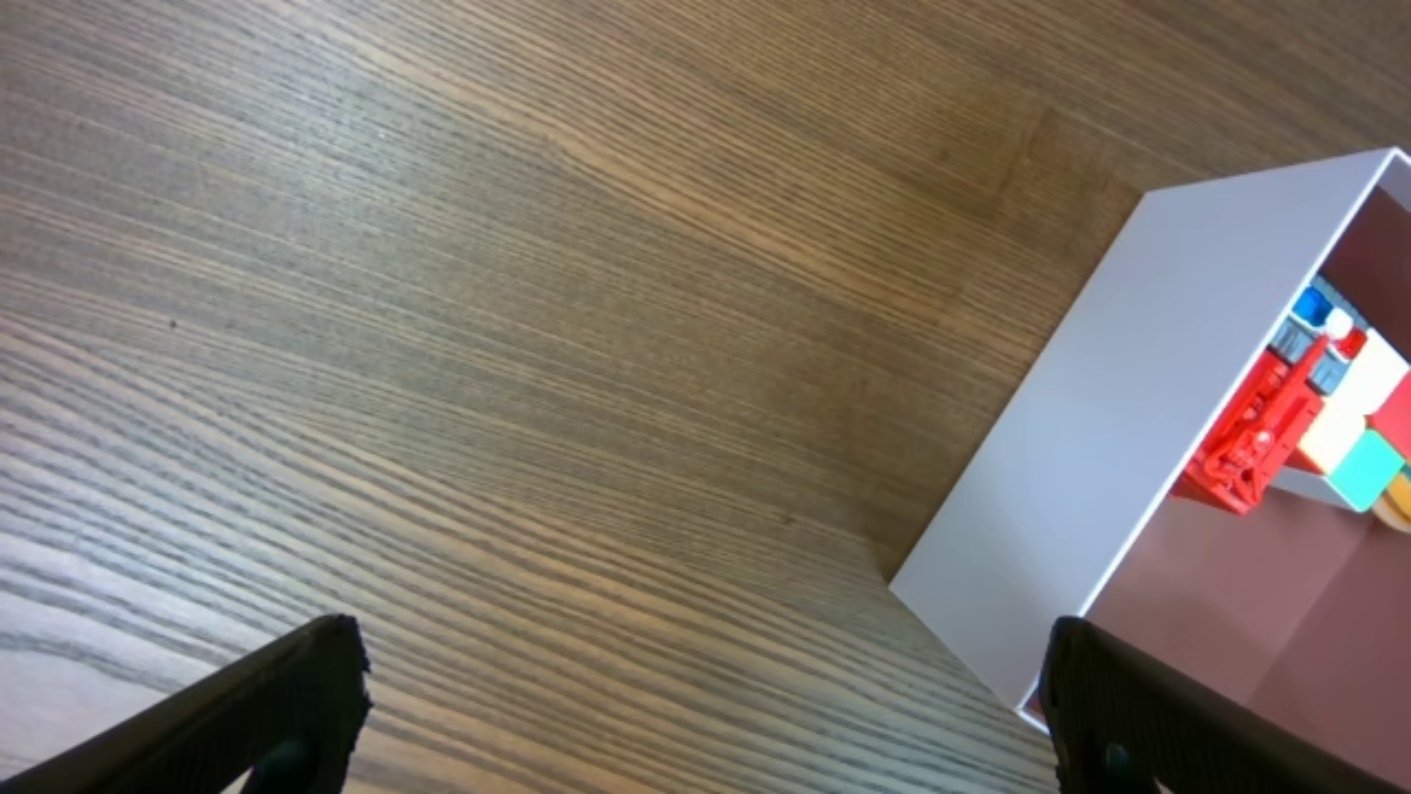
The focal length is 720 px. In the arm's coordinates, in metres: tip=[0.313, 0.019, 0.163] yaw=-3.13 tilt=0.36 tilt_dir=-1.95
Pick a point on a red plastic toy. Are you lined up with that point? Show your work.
Red plastic toy: at (1275, 404)
Going straight down, the gripper lands at: (638, 429)
Gap right in the picture ≈ 0.200 m
Gap up in the picture ≈ 0.017 m
Picture right, in the arm's axes = (cos(yaw), sin(yaw)) = (cos(-3.13), sin(-3.13)) = (-1.000, -0.012)
Picture up, in the arm's axes = (-sin(yaw), cos(yaw)) = (0.012, -1.000)
Move = gap right × picture right + gap up × picture up = 0.200 × (-1.000, -0.012) + 0.017 × (0.012, -1.000) = (-0.200, -0.019) m
Target = tip + move = (0.313, 0.019) + (-0.200, -0.019) = (0.113, 0.000) m
Distance to move = √((-0.200)² + (-0.019)²) = 0.201 m
Lined up (within 0.02 m)? 0.201 ≥ 0.02, so no
